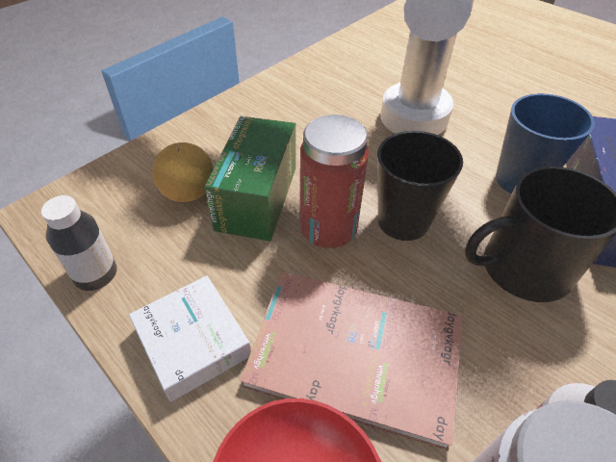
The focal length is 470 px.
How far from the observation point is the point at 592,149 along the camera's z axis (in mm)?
540

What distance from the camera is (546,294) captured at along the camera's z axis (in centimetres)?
46.5

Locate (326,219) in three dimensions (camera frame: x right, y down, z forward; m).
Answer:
(0.018, -0.011, 0.473)

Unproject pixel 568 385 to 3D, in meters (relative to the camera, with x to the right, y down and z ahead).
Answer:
(0.175, 0.104, 0.336)

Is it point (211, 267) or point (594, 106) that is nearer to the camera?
point (211, 267)

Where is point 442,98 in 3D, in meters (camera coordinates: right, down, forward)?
(0.173, -0.172, 0.634)

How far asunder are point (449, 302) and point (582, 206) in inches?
6.00

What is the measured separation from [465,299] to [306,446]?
0.210 meters

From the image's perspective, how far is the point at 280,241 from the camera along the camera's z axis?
0.519 meters

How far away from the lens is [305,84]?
28.23 inches

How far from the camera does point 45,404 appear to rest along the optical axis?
111.2cm

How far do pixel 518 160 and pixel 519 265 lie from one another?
138mm

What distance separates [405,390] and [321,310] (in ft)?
0.330

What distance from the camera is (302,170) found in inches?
17.65

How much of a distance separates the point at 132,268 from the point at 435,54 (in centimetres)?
41.8

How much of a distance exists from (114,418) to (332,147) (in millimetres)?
984

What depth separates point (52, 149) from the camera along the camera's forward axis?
172.9 cm

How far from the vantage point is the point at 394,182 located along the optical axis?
0.455 meters

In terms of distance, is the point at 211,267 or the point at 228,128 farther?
the point at 228,128

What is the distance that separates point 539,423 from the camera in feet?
0.823
